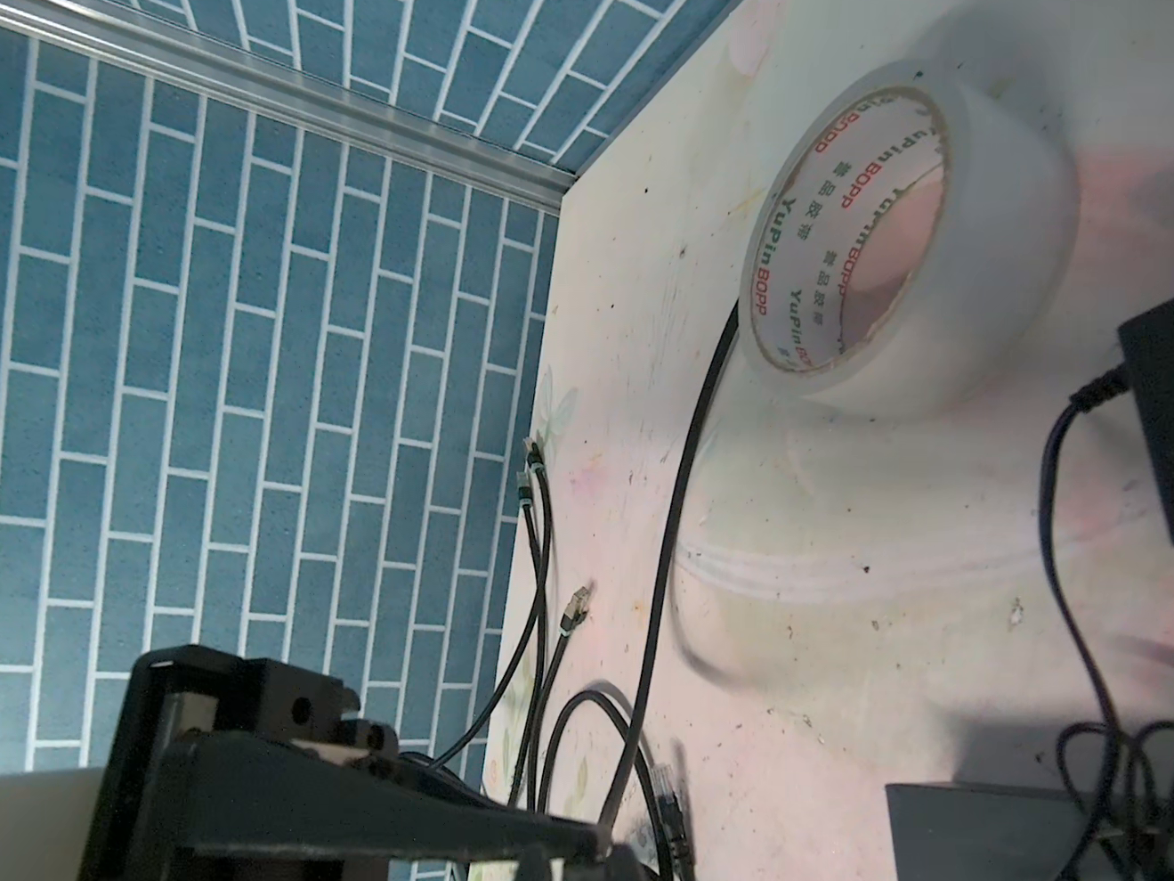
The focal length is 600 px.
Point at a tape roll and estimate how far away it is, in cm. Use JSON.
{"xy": [869, 252], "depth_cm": 23.4}
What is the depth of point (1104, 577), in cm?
15.3
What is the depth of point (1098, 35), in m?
0.169
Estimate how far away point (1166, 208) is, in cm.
15.0
